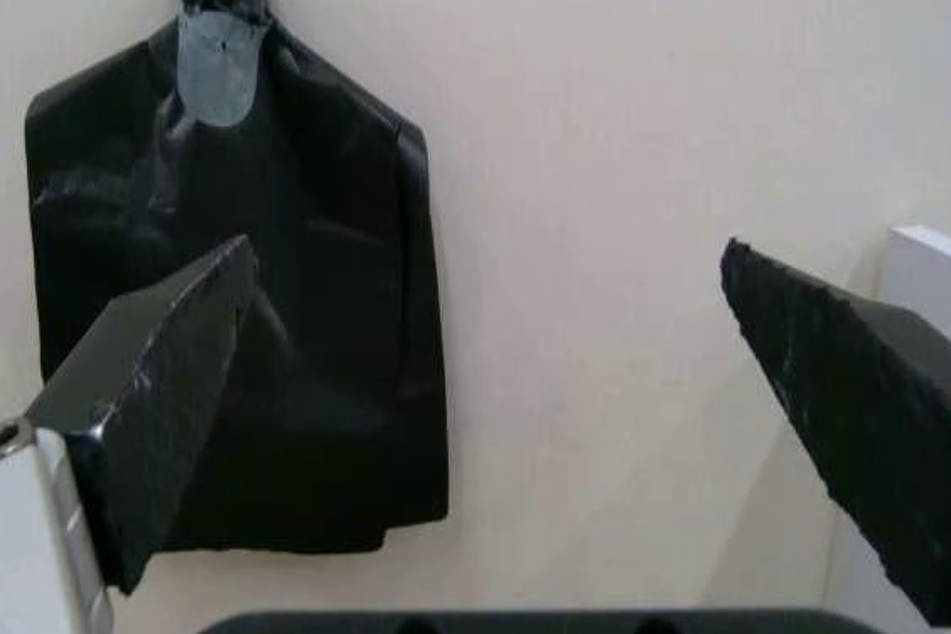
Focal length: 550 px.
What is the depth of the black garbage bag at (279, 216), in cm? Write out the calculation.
Physical span ≈ 31.4 cm
Opposite edges: (32, 235), (427, 205)
Apparent span = √((427 − 32)² + (235 − 205)²) = 396 px
Distance from the camera = focal length × physical span / apparent span = 550 × 31.4 / 396 = 43.6 cm
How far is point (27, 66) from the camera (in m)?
0.47
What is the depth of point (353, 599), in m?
0.59
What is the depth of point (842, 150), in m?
0.47
